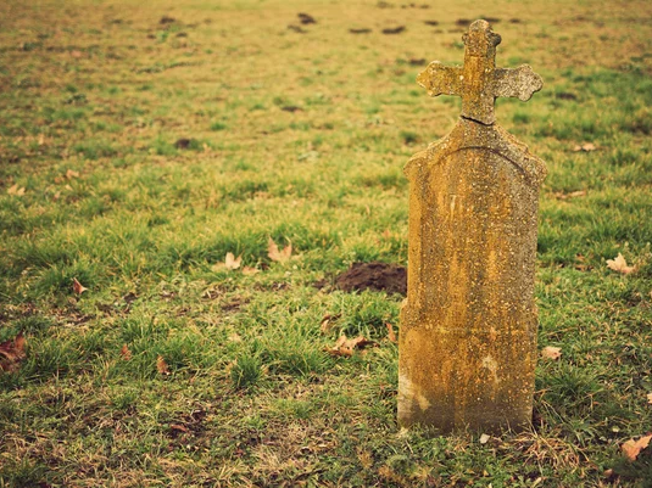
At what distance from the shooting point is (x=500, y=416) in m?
2.87

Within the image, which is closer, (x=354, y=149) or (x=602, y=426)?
(x=602, y=426)

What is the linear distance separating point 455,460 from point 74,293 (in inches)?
120

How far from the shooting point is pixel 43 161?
709cm

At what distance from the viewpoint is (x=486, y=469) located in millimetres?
2673

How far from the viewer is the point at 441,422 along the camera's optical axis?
9.60 ft

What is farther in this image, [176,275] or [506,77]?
[176,275]

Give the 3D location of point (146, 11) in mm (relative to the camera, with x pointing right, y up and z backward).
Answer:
(-5807, 7548, -18524)

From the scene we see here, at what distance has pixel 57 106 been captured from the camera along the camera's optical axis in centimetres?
948

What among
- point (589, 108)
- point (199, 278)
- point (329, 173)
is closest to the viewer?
point (199, 278)

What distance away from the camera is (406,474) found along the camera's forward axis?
266cm

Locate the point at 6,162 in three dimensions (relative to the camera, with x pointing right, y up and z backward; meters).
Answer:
(-3.90, 1.00, -6.99)

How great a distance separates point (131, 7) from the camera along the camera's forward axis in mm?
19126

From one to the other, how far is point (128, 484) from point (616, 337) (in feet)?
9.52

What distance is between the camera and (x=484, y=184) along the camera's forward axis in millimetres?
2618

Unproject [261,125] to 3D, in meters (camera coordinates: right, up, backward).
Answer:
(-0.97, 1.79, -8.61)

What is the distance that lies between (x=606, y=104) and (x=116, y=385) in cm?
786

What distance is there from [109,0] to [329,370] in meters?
20.9

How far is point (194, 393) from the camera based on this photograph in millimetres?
3279

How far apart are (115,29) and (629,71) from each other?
1298 cm

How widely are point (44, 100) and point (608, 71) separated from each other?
996 cm

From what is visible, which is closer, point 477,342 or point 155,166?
point 477,342

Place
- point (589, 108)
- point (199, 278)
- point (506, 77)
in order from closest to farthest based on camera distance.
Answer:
point (506, 77)
point (199, 278)
point (589, 108)
